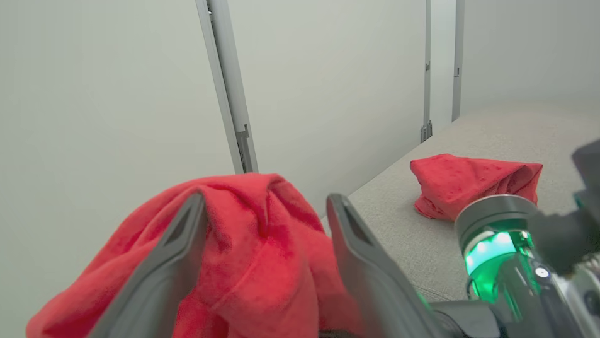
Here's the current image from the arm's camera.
- the point at column 423, row 31 distance to camera: 139.4 centimeters
- the point at column 560, row 79 camera distance: 111.1 centimeters
- the point at column 253, row 267 camera distance: 10.5 centimeters
- farther item, the point at column 101, row 72 vs the point at column 512, row 163: the point at column 101, row 72
- the point at column 566, row 145 depth from viewpoint: 68.0 centimeters
- sensor-to-point at column 127, row 58 distance: 52.7 centimeters
